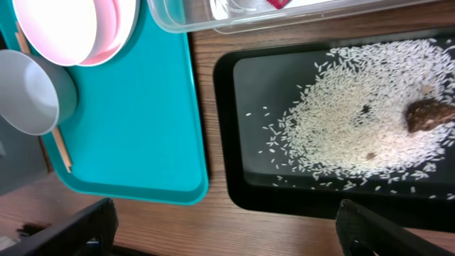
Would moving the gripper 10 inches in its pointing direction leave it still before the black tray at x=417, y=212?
no
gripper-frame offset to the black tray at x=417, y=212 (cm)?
Shift 20.4 centimetres right, 11.3 centimetres down and 11.4 centimetres forward.
